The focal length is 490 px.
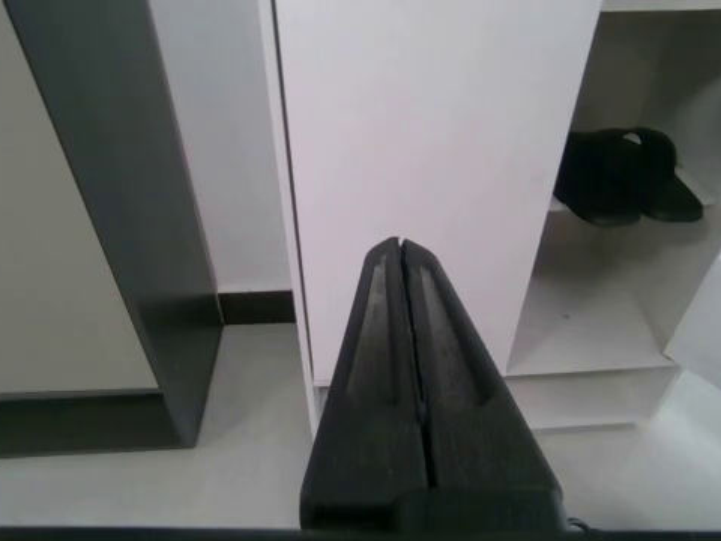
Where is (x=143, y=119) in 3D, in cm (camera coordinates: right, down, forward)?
(-25.4, -17.6, 56.9)

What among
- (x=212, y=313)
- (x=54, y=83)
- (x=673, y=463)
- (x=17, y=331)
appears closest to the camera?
(x=54, y=83)

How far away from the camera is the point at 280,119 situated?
410 millimetres

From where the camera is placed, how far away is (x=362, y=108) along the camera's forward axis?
410mm

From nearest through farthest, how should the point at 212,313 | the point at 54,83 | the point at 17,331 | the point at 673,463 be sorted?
the point at 54,83 → the point at 17,331 → the point at 673,463 → the point at 212,313

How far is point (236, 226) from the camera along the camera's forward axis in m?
0.784

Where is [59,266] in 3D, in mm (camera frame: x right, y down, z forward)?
(-304, -4, 488)

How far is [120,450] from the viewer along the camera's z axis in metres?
0.675

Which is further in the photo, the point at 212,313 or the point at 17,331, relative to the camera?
the point at 212,313

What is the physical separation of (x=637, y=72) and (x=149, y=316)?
70.9cm

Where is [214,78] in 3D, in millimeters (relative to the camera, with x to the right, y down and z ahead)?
(-196, -256, 652)

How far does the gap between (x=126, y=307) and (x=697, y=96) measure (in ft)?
2.327

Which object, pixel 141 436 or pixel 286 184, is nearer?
pixel 286 184

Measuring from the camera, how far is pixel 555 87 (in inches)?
16.02

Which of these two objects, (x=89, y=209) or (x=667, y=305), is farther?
(x=667, y=305)

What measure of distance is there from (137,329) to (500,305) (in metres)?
0.412

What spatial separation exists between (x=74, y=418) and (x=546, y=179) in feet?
2.253

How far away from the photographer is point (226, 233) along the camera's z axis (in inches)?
31.18

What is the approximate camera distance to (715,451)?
68.7 centimetres

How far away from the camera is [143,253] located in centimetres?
55.9

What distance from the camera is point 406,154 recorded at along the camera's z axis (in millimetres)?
434

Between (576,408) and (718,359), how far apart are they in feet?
0.627

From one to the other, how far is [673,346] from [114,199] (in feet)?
2.275
